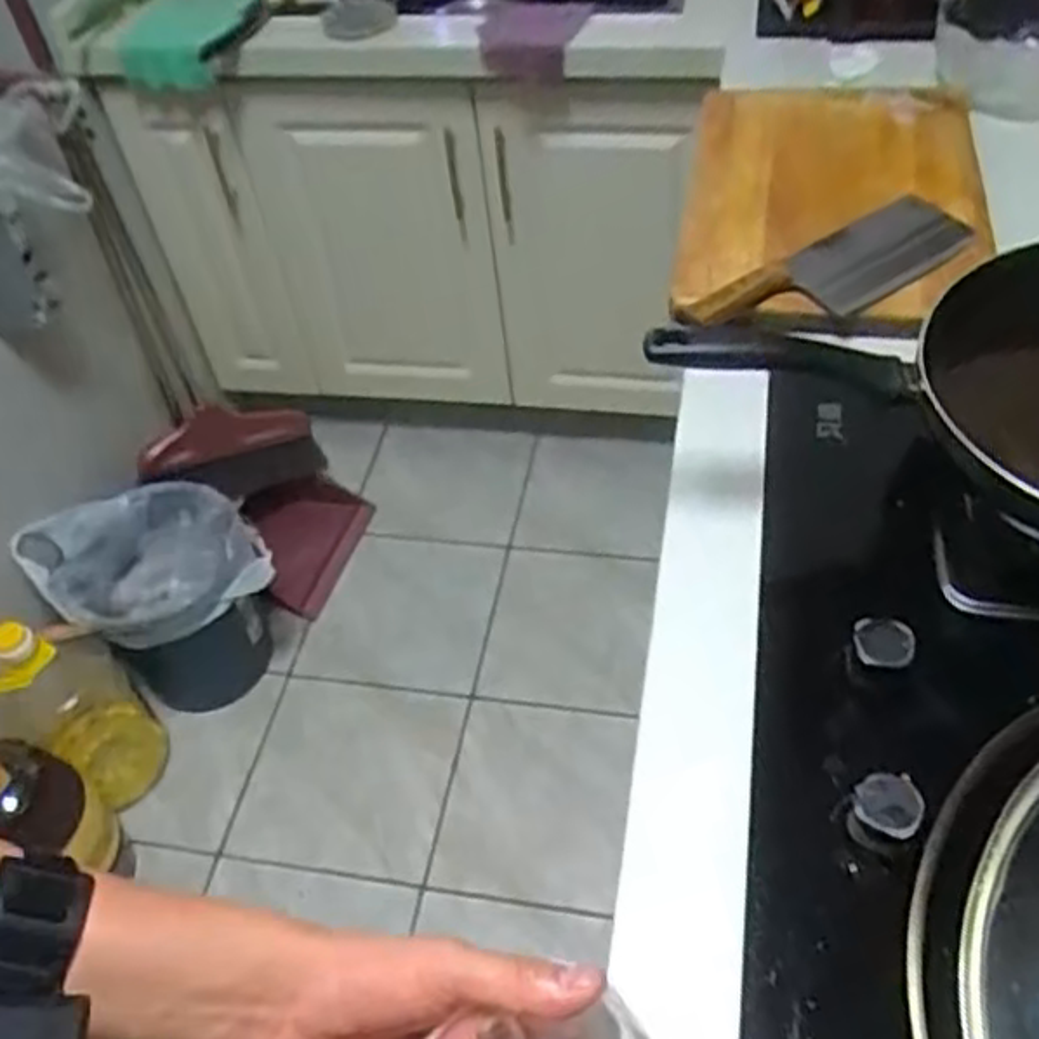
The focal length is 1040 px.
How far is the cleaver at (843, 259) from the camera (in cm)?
92.6
